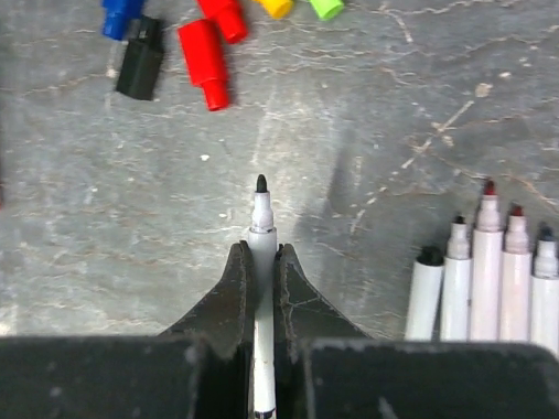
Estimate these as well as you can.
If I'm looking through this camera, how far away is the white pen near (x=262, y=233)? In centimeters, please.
Roughly 12.9 cm.
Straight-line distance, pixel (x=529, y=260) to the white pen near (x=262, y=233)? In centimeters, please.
~9.1 cm
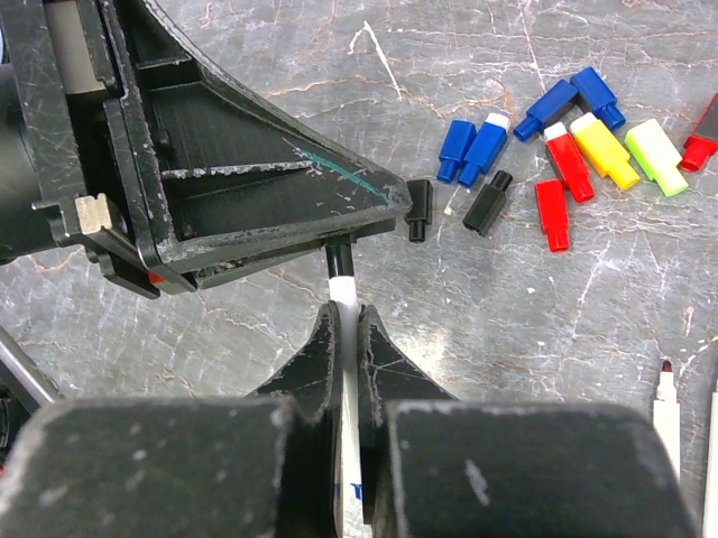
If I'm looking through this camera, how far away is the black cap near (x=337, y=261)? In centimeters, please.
Roughly 14.9 cm.
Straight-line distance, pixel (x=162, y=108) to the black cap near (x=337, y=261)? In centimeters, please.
~7.4 cm
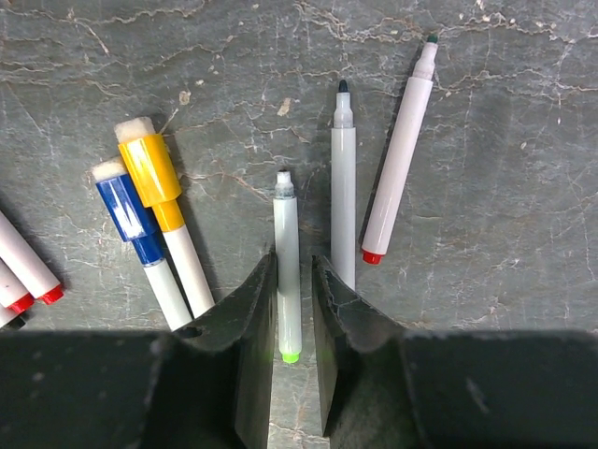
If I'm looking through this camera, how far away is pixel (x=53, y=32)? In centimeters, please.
Roughly 12.5 cm.
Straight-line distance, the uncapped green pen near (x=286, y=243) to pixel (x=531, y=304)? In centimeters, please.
~11.7 cm
